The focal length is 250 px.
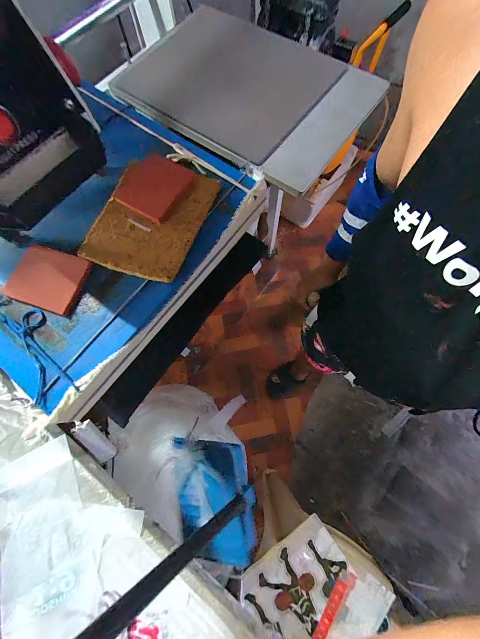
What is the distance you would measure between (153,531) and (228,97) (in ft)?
4.59

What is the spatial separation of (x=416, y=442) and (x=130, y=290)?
156.9 cm

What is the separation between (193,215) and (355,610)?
106.3 centimetres

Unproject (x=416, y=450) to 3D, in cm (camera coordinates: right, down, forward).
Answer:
(89.8, 66.8, 126.3)

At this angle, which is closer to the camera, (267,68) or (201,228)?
(201,228)

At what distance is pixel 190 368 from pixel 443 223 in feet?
3.98

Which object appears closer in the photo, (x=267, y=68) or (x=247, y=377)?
(x=267, y=68)

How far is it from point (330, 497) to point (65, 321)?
4.544 feet

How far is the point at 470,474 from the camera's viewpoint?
46.53 inches

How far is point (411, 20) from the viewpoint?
1031mm

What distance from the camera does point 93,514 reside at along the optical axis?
468mm

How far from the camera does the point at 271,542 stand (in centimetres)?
70.5

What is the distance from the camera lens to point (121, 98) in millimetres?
648

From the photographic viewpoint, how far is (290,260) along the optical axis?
1.46 meters

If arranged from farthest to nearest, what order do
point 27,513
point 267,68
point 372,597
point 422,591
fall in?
point 422,591 → point 267,68 → point 372,597 → point 27,513

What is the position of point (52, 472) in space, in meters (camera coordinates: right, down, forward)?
(-0.374, 0.307, 0.496)

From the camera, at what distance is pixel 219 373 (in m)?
1.30

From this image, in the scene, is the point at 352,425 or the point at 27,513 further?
the point at 352,425

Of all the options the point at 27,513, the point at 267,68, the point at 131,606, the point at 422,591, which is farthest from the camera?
the point at 422,591

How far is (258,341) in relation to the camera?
136.2 centimetres

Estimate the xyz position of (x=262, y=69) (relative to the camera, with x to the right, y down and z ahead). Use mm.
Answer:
(87, -945, 936)

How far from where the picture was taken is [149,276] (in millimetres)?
309

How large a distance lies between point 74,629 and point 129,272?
1.971 ft
